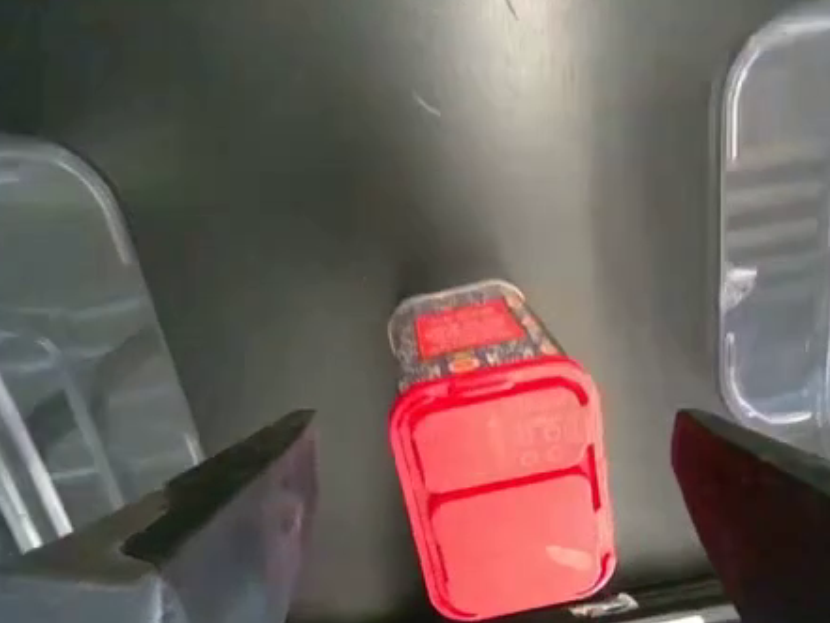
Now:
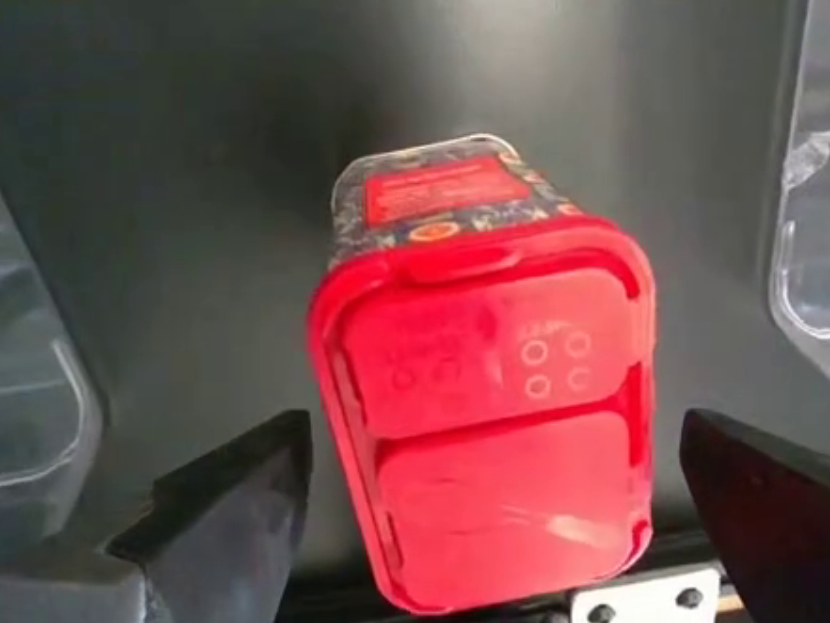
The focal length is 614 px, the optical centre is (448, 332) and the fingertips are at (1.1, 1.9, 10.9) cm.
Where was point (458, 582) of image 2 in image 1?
[485, 594]
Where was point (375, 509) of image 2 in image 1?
[428, 540]
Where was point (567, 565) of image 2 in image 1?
[559, 582]
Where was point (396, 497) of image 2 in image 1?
[442, 532]
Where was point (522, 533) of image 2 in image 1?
[526, 558]
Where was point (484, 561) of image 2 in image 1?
[502, 578]
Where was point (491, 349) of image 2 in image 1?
[499, 436]
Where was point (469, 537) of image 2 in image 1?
[491, 560]
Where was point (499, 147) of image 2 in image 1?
[507, 292]
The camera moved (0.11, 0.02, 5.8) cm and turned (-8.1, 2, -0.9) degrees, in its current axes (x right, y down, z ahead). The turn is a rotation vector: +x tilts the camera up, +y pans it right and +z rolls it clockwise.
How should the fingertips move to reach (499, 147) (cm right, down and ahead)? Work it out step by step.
Match in image 1: (507, 292)
Lens distortion: small
Corrected for the turn = (507, 292) rotated by (8.1, -2, 0.9) degrees = (488, 204)
Parallax in y = 204 - 147 = 57 px
Pixels from centre = 204 - 332 = -128 px
Depth = (focal length · move down - pixels from centre · move ahead) / parallax = (614 · 0.02 - (-128) · 5.8) / 57 = (12.28 - (-742.4)) / 57 = 754.68 / 57 = 13.2 cm
Right of the camera = (x - centre x) · depth / focal length = (499 - 448) · 13.2 / 614 = 1.1 cm
Down from the camera = (y - centre y) · depth / focal length = (147 - 332) · 13.2 / 614 = -4.0 cm
Offset = (right, down, depth) - fingertips = (1.1, -4.0, 13.2) - (1.1, 1.9, 10.9) = (0.0, -5.9, 2.3) cm
Would the fingertips close on that exact spot? no
